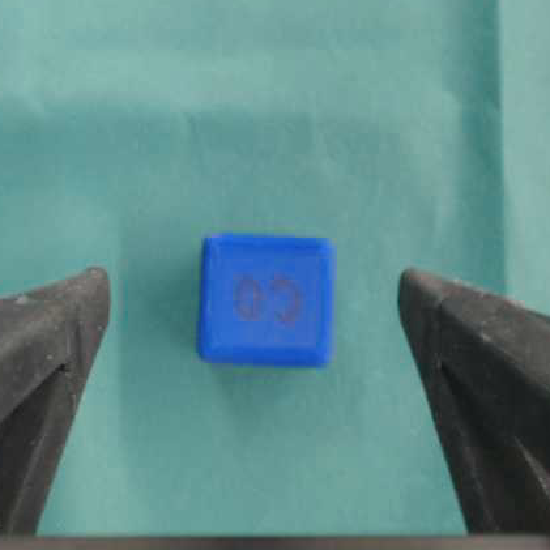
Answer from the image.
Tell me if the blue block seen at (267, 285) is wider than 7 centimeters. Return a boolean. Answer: false
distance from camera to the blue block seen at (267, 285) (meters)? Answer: 0.241
